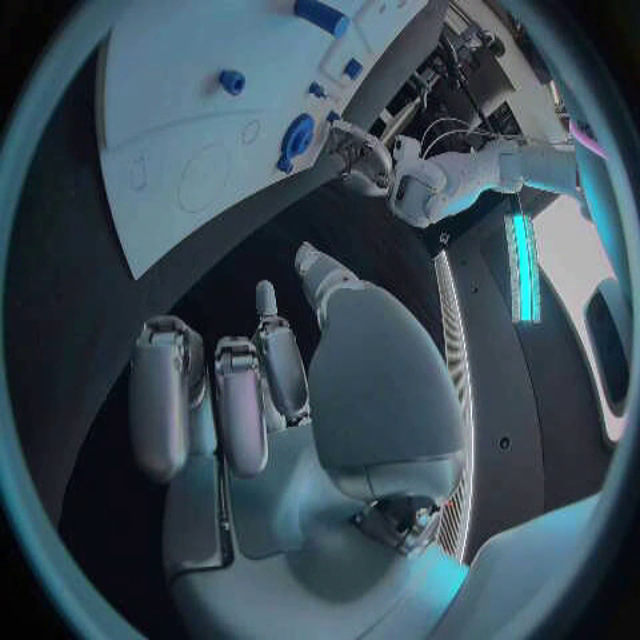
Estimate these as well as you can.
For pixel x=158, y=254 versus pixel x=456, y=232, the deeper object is pixel x=456, y=232.
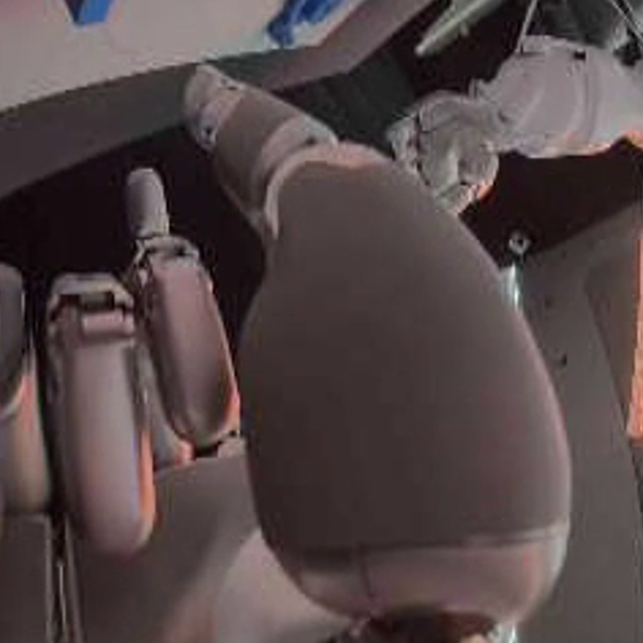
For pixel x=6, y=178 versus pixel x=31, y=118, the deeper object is pixel x=6, y=178.
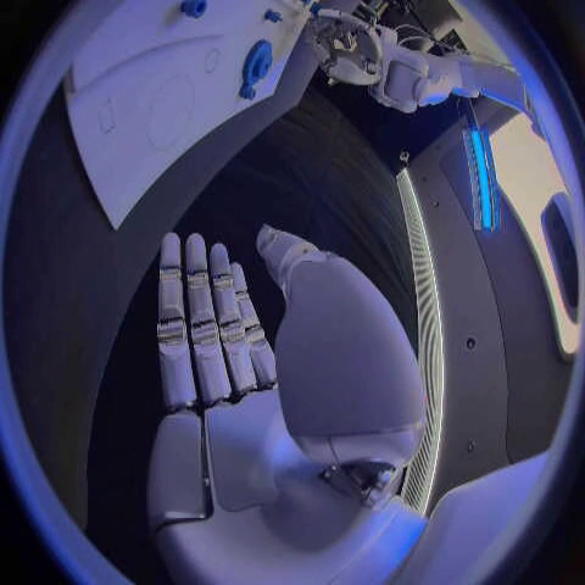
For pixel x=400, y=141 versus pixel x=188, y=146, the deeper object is pixel x=400, y=141.
